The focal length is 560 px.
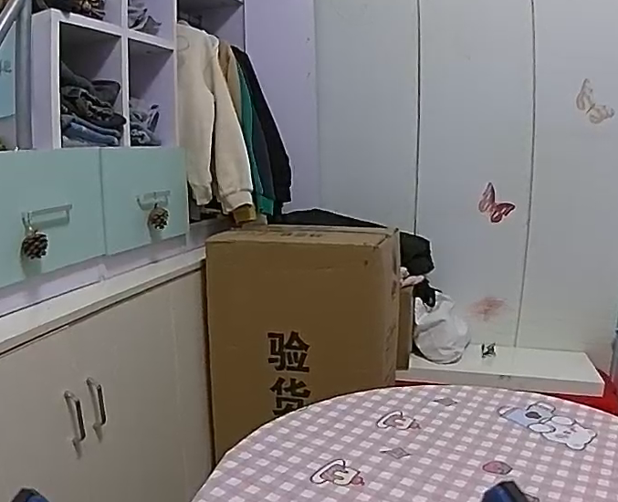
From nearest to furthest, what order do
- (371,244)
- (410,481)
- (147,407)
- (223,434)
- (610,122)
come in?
(410,481), (147,407), (371,244), (223,434), (610,122)

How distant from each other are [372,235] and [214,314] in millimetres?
449

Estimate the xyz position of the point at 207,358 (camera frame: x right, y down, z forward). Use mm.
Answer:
(-269, 283, 1455)

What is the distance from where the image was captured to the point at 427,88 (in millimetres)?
1883

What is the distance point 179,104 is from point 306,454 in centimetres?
117.3

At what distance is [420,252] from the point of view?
183.7 centimetres

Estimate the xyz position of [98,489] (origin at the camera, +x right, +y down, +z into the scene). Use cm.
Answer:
(-41.9, 46.7, 98.4)

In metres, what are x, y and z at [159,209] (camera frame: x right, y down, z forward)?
(-0.370, -0.109, 1.364)

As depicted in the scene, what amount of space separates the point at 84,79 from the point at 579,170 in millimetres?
1562

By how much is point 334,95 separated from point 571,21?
90.9 cm

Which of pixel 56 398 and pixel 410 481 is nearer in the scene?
pixel 410 481

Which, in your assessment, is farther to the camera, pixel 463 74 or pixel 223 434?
pixel 463 74

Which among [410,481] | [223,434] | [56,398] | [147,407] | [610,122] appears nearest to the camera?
[410,481]

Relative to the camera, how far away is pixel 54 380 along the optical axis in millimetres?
879

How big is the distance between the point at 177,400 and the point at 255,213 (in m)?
0.587

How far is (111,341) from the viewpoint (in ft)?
3.439

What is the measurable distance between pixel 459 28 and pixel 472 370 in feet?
3.816

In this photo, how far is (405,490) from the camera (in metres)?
0.508

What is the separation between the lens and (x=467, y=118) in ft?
6.110

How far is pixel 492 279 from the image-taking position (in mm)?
1917

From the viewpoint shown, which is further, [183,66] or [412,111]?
[412,111]

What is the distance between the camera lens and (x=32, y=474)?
805 mm

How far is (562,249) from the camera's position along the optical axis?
183.4 cm
